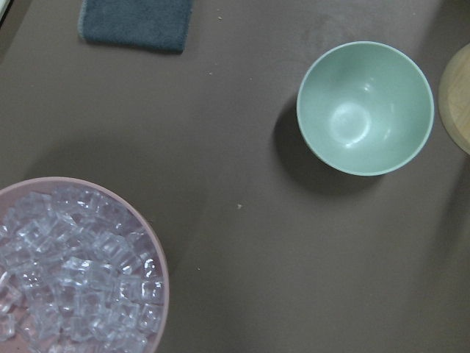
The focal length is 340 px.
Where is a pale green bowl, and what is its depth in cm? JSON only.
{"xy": [366, 102], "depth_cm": 37.8}
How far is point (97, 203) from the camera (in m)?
0.312
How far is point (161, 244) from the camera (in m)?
0.380
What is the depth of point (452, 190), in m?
0.382
